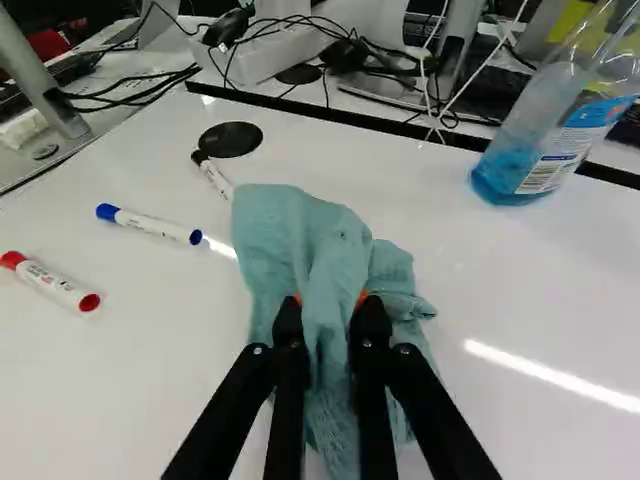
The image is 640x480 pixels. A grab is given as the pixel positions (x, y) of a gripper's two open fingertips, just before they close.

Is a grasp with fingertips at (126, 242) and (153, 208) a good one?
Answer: Yes

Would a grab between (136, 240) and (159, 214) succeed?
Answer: Yes

